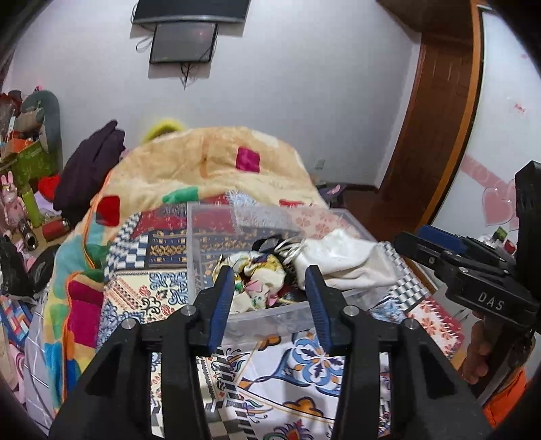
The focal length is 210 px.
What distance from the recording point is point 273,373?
167 mm

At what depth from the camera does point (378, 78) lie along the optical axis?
140.1 cm

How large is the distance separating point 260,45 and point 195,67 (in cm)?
46.1

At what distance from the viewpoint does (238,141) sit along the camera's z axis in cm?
66.5

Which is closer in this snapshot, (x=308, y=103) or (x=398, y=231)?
(x=308, y=103)

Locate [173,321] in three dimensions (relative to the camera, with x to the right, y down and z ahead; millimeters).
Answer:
(-38, 40, 68)

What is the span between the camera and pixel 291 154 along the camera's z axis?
0.792 metres

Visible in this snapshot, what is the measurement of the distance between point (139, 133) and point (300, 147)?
1258mm

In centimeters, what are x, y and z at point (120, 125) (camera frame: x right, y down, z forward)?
(-102.9, -63.9, 103.6)

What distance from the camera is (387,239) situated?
151.0 cm

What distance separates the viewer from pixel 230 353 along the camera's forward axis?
17.8 cm

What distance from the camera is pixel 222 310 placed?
8.9 cm

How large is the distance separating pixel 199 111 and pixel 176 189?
3.225 ft

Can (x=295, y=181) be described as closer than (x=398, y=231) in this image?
Yes

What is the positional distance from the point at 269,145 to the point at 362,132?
1.434 metres

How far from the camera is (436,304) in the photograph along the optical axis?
0.287 meters

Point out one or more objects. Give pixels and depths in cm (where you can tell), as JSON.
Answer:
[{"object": "clear plastic bin", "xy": [203, 257]}, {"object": "patterned bedspread", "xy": [304, 366], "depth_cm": 18.0}]

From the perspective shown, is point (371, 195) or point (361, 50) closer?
point (361, 50)
